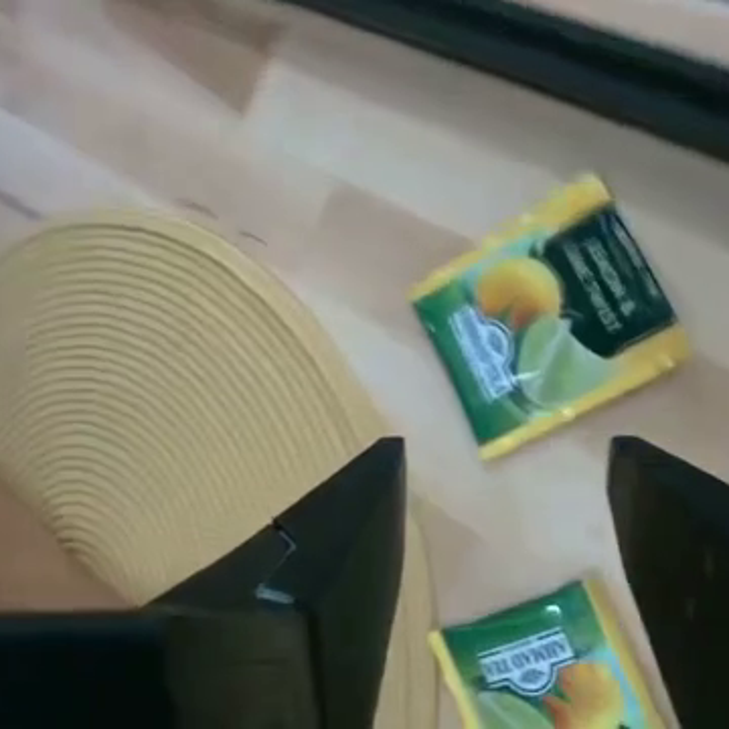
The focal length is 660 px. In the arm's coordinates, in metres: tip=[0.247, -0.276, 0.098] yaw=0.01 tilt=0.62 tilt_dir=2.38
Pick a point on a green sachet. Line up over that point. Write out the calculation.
Green sachet: pixel (535, 661)
Spot straight below the gripper: (649, 442)
Offset right in the picture: about -0.038 m
Offset up in the picture: about -0.074 m
Picture right, in the arm's axes = (cos(yaw), sin(yaw)) = (cos(0.01), sin(0.01)) = (1.000, 0.010)
Picture up, in the arm's axes = (-sin(yaw), cos(yaw)) = (-0.010, 1.000)
Move = offset right * picture right + offset up * picture up = -0.038 * (1.000, 0.010) + (-0.074) * (-0.010, 1.000) = (-0.037, -0.074) m
Target = tip + move = (0.247, -0.276) + (-0.037, -0.074) = (0.210, -0.350) m
Length of the move = sqrt((-0.037)^2 + (-0.074)^2) = 0.083 m
Already lined up (within 0.02 m)? 0.083 >= 0.02, so no
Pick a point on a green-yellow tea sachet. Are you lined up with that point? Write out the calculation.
Green-yellow tea sachet: pixel (545, 312)
Spot straight below the gripper: (649, 442)
Offset right in the picture: about -0.032 m
Offset up in the picture: about 0.041 m
Picture right, in the arm's axes = (cos(yaw), sin(yaw)) = (cos(0.01), sin(0.01)) = (1.000, 0.010)
Picture up, in the arm's axes = (-sin(yaw), cos(yaw)) = (-0.010, 1.000)
Move = offset right * picture right + offset up * picture up = -0.032 * (1.000, 0.010) + 0.041 * (-0.010, 1.000) = (-0.032, 0.041) m
Target = tip + move = (0.247, -0.276) + (-0.032, 0.041) = (0.215, -0.235) m
Length of the move = sqrt((-0.032)^2 + 0.041^2) = 0.052 m
Lined up (within 0.02 m)? 0.052 >= 0.02, so no
